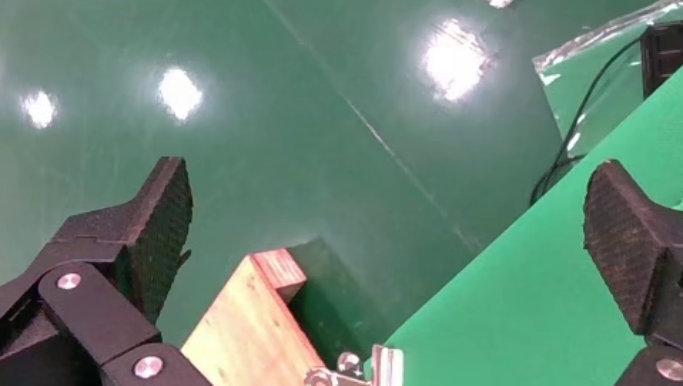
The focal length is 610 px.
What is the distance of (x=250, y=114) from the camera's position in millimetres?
436

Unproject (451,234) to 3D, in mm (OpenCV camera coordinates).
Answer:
(62, 23, 346)

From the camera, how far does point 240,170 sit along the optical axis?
442 millimetres

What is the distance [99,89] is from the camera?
543 mm

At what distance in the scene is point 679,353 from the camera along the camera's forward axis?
0.09m

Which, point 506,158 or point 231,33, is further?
point 231,33

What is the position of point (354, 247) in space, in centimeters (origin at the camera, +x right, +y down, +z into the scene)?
(0.8, 3.3, 38.5)

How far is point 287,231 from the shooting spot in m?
0.42

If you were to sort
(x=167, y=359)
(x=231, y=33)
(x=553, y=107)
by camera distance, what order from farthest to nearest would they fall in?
(x=231, y=33) > (x=553, y=107) > (x=167, y=359)

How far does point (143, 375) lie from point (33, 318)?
0.105ft

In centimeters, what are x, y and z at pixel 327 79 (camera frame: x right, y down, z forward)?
(-0.9, -7.6, 39.5)

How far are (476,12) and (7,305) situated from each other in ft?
0.95

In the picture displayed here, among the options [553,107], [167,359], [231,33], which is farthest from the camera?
[231,33]

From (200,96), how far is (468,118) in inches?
8.81

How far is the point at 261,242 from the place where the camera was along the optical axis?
0.43 meters

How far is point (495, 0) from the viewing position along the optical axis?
0.33 m

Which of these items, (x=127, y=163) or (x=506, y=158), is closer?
(x=506, y=158)

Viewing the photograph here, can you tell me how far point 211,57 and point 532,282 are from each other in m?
0.30

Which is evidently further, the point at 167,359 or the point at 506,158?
the point at 506,158

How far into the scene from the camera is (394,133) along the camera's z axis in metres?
0.37

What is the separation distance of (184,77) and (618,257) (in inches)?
15.70

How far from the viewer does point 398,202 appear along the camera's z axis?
366mm

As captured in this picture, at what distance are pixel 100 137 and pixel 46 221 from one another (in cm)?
11.2
